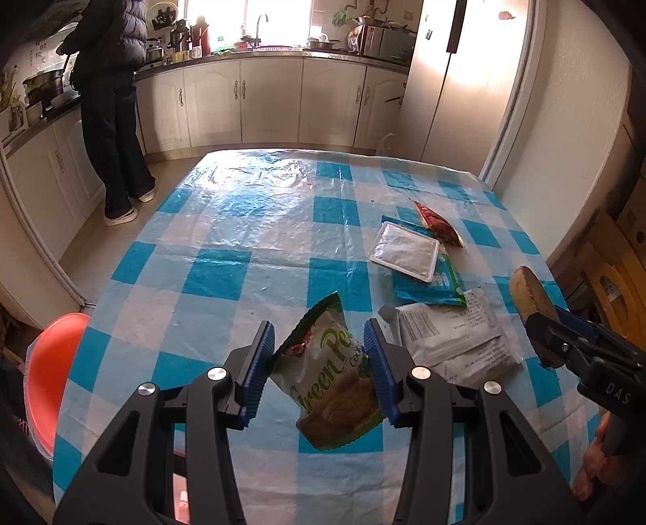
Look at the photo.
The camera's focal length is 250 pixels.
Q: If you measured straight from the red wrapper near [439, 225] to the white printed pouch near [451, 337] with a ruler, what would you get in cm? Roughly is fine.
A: ~14 cm
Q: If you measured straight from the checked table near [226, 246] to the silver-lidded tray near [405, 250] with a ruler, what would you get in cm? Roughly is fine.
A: ~17 cm
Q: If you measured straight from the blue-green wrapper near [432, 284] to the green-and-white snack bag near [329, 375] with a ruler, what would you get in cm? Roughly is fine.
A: ~15 cm
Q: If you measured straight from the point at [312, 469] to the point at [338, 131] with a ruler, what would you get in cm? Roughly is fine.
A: ~179 cm
